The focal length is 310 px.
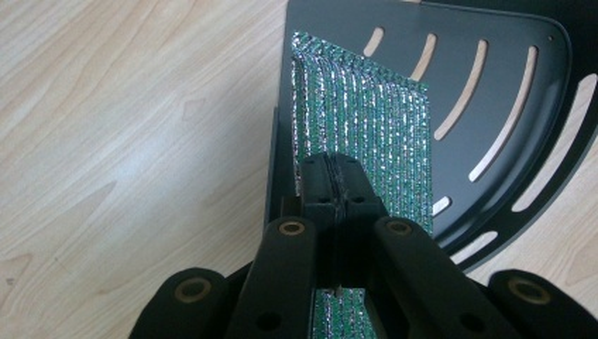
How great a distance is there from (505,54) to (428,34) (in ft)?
0.206

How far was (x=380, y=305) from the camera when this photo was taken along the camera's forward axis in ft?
0.239

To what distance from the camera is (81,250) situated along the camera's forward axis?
0.207 meters

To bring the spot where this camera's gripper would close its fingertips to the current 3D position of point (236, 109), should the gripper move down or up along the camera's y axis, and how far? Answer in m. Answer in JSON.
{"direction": "up", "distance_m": 0.050}

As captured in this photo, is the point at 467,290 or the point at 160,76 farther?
the point at 160,76

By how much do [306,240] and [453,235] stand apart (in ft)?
0.626

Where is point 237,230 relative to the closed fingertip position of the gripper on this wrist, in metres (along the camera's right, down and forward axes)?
(-0.053, 0.035, 0.101)

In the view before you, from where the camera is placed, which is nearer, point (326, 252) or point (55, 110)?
point (326, 252)

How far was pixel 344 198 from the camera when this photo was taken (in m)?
0.084

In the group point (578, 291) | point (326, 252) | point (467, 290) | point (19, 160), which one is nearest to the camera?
point (467, 290)

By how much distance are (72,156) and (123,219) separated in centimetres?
5.6

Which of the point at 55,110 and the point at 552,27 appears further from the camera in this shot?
the point at 552,27

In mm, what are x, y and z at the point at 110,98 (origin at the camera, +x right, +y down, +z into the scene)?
(-132, -50, 213)

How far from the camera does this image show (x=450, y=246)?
22.0 cm

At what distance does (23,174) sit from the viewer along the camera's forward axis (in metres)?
0.207

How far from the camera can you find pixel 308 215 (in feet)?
0.267

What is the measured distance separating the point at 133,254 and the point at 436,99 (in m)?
0.244

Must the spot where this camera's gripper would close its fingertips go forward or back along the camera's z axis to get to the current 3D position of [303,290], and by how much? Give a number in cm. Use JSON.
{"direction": "back", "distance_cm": 5.9}

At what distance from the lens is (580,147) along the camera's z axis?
196 mm

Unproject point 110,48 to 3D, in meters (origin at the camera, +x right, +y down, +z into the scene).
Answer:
(-0.133, -0.085, 0.214)

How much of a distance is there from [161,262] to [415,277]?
197 millimetres

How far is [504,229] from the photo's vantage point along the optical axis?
0.652 ft

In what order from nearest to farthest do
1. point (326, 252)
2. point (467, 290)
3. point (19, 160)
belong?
point (467, 290), point (326, 252), point (19, 160)

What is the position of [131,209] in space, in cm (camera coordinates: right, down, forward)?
(-11.6, 2.8, 21.1)

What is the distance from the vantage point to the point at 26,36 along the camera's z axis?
21.1 cm

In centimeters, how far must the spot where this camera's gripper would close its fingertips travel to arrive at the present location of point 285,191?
10.6

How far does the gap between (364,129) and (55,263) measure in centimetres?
22.1
